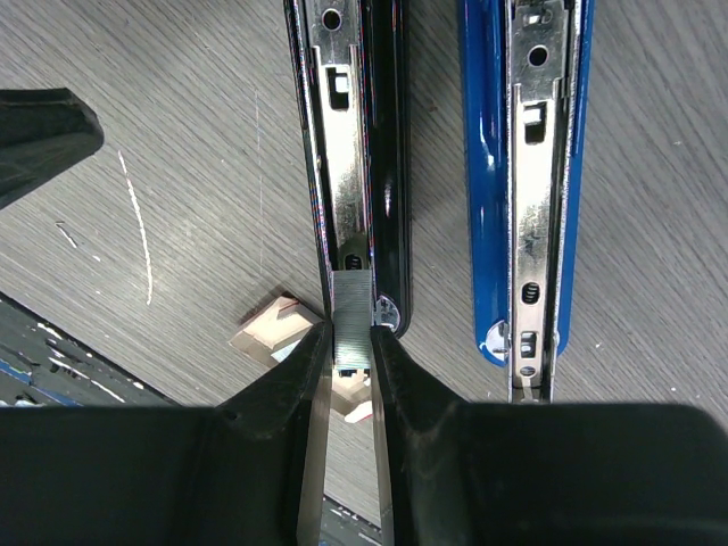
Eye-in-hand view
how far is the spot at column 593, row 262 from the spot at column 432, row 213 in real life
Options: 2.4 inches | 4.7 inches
2.4 inches

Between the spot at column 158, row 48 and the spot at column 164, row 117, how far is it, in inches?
0.9 inches

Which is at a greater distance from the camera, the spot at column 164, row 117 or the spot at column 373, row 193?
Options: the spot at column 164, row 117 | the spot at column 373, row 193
the spot at column 164, row 117

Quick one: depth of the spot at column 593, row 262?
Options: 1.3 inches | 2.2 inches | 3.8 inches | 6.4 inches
6.4 inches

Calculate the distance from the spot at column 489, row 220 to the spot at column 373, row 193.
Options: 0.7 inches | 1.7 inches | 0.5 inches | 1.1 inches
1.7 inches

